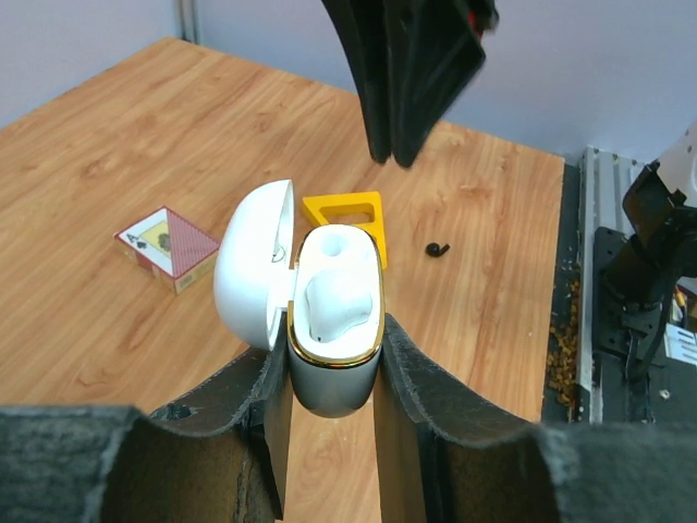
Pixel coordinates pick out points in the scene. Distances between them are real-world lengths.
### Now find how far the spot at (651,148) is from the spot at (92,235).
I get 78.9cm.

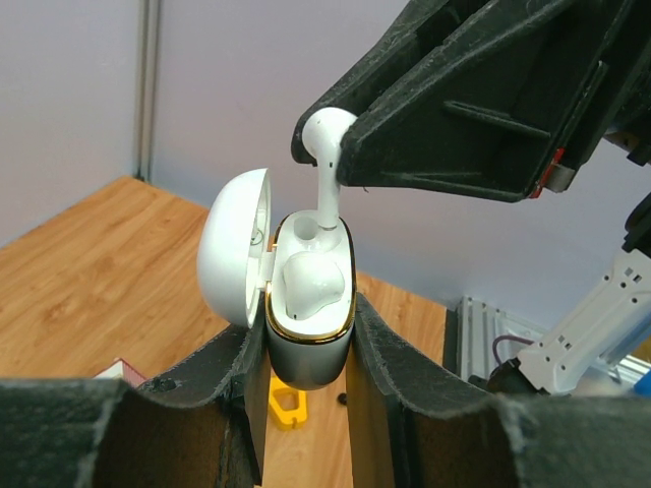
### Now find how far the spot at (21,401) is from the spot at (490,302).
I get 93.7cm.

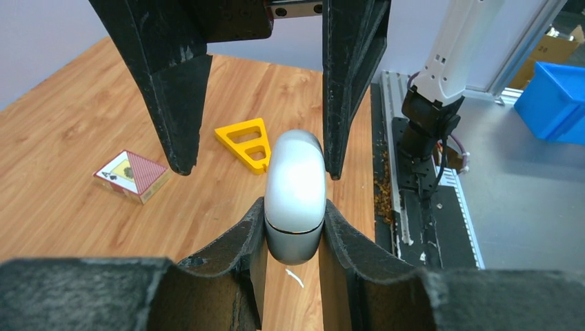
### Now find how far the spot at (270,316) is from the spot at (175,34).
I get 33.5cm.

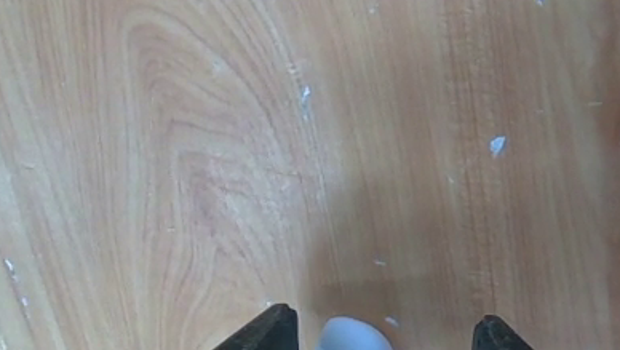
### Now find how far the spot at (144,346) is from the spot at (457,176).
I get 8.9cm.

